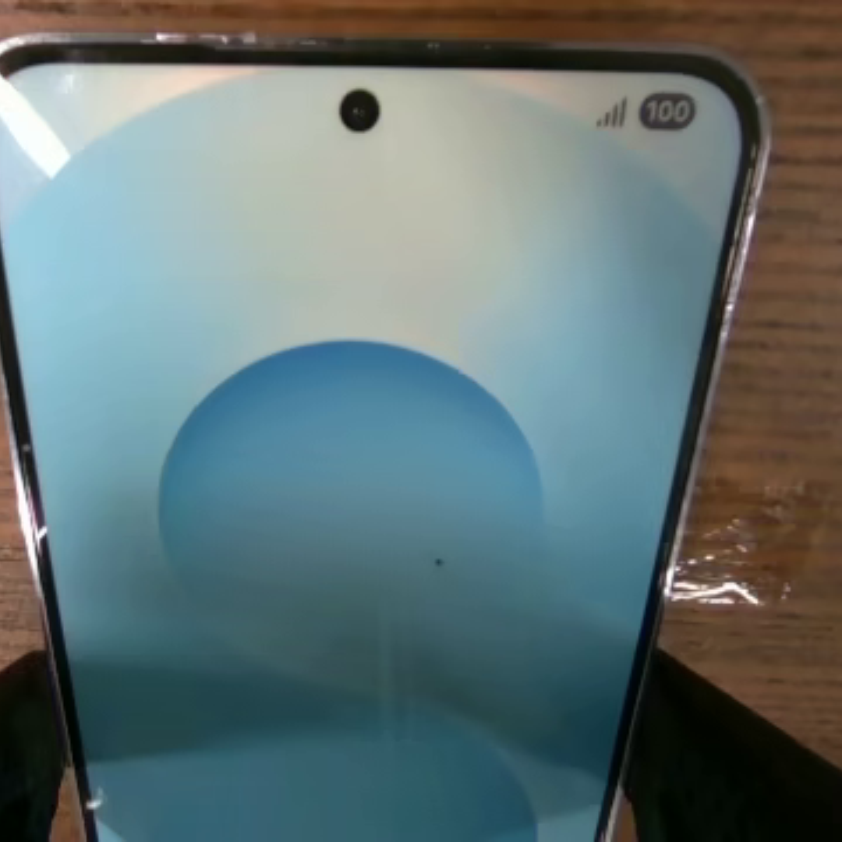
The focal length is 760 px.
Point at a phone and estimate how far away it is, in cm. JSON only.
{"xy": [363, 253], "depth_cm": 6.7}
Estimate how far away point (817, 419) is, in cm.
9.1
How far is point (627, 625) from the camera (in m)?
0.084
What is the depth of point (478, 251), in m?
0.067
